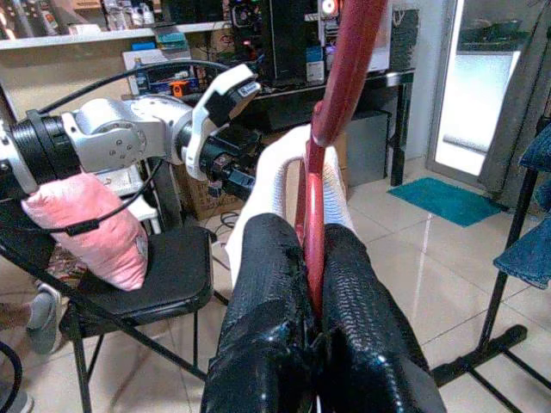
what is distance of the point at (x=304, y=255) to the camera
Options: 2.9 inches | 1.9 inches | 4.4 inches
2.9 inches
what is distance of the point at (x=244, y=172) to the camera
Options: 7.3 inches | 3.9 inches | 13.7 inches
13.7 inches
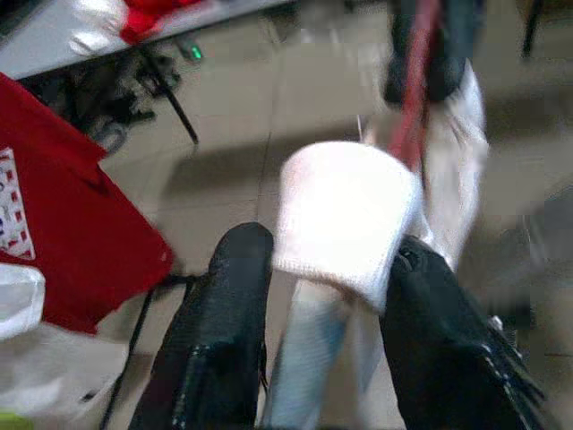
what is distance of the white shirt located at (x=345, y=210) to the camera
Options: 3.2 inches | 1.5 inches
3.2 inches
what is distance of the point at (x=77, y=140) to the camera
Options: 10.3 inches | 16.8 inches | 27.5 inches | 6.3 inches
27.5 inches
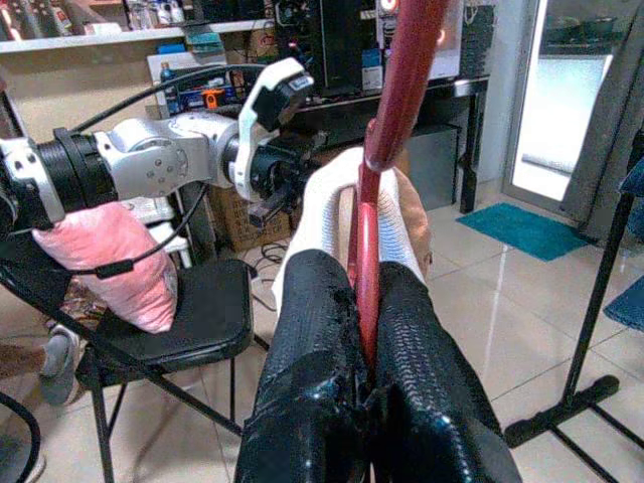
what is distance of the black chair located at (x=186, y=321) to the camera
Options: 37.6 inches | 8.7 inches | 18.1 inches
37.6 inches
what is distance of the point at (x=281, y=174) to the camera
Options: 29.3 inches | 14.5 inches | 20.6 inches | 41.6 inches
14.5 inches
